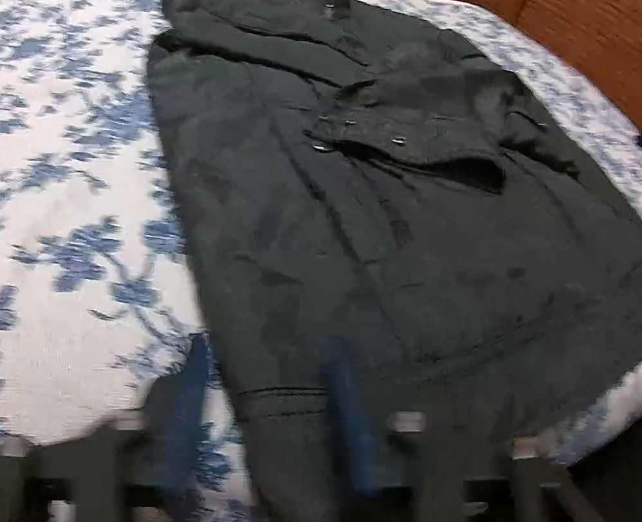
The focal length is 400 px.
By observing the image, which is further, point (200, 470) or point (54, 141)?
point (54, 141)

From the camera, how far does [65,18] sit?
330mm

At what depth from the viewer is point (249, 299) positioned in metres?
0.130

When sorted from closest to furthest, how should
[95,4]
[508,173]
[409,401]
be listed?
1. [409,401]
2. [508,173]
3. [95,4]

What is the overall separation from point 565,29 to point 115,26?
1.161 m

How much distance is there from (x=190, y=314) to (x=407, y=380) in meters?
0.077

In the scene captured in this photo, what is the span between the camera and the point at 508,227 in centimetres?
20.8

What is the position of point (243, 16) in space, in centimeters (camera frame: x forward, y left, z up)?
(37.3, 7.8, 27.0)

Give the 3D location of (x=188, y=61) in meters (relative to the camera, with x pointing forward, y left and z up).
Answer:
(0.281, 0.104, 0.163)

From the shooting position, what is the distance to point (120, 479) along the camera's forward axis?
0.188ft

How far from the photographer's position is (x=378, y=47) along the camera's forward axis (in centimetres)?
44.6

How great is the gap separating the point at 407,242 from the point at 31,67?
34.5 centimetres

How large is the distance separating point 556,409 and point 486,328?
0.049m

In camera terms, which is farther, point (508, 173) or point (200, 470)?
point (508, 173)

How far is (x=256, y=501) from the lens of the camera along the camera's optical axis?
10.2 centimetres

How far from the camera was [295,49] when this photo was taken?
341mm

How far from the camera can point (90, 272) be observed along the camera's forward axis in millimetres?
131

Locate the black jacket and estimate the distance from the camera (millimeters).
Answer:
[375,203], 196 millimeters
